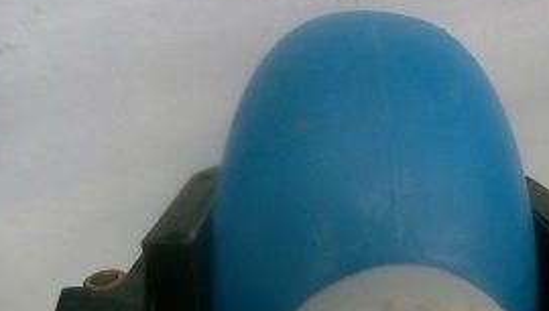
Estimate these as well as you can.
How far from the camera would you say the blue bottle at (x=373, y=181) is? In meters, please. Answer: 0.072 m.
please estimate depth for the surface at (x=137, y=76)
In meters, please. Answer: 0.257 m.
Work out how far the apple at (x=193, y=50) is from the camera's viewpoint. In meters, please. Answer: No apple in view.
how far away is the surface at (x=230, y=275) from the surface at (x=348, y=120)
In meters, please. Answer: 0.034 m.
